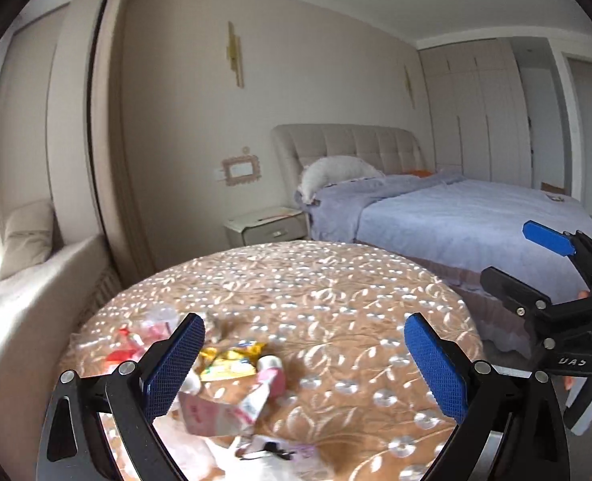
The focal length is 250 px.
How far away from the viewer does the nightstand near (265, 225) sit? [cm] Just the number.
147.8
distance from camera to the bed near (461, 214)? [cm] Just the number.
91.6
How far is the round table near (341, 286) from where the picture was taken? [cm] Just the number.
45.1
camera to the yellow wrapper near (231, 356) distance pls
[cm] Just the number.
26.7
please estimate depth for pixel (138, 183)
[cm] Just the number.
131.4
